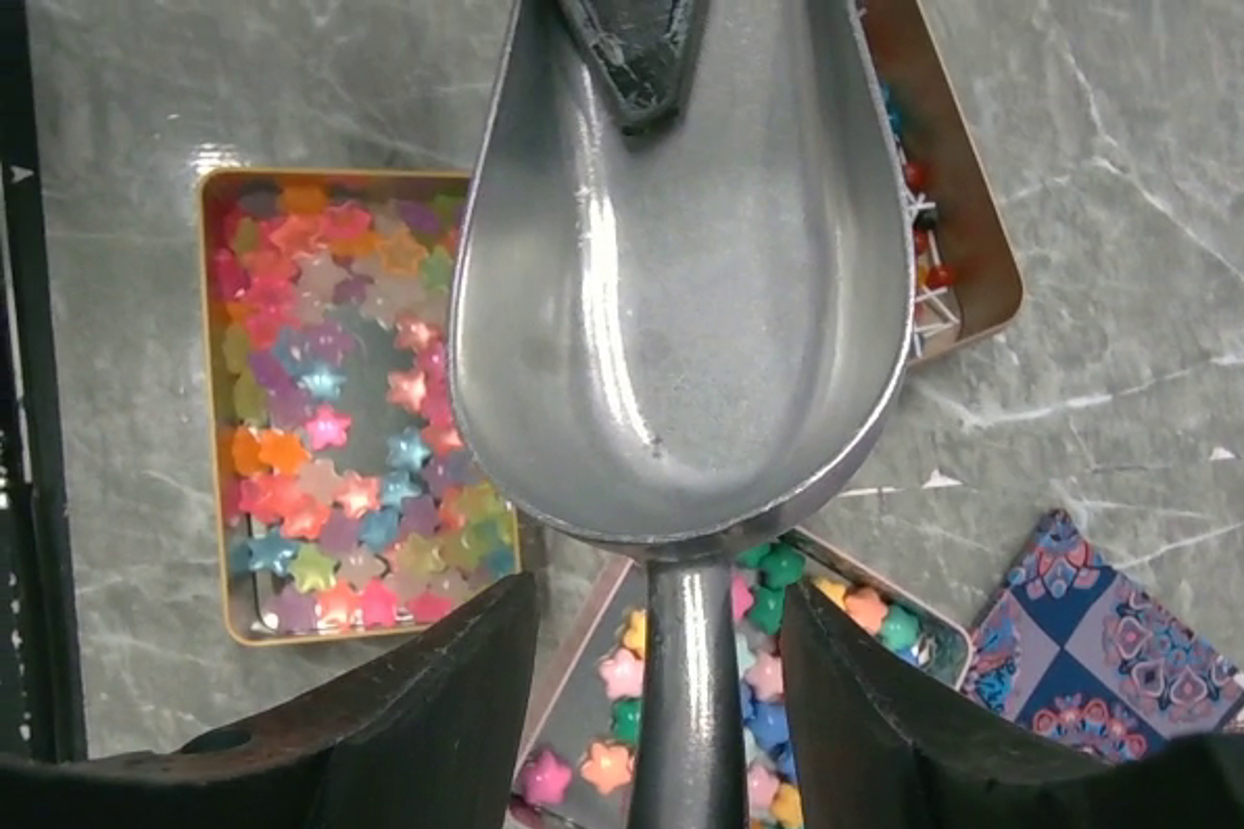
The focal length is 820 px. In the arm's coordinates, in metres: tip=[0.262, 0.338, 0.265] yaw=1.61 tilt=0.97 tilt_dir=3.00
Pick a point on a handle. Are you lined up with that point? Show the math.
Handle: at (689, 794)
Where the gripper would land if lowered vertically: (654, 599)
Offset right in the image ≈ -0.002 m
Offset up in the image ≈ -0.025 m
Image right, in the arm's axes = (cos(yaw), sin(yaw)) = (cos(1.61), sin(1.61)) = (-0.039, 0.999)
Image up, in the arm's axes = (-sin(yaw), cos(yaw)) = (-0.999, -0.039)
Move = offset right × image right + offset up × image up = -0.002 × (-0.039, 0.999) + (-0.025) × (-0.999, -0.039) = (0.025, -0.001) m
Goal = tip + move = (0.262, 0.338) + (0.025, -0.001) = (0.287, 0.337) m
Distance to move = √(0.025² + (-0.001)²) = 0.025 m
Lined up (within 0.02 m)? 0.025 ≥ 0.02, so no
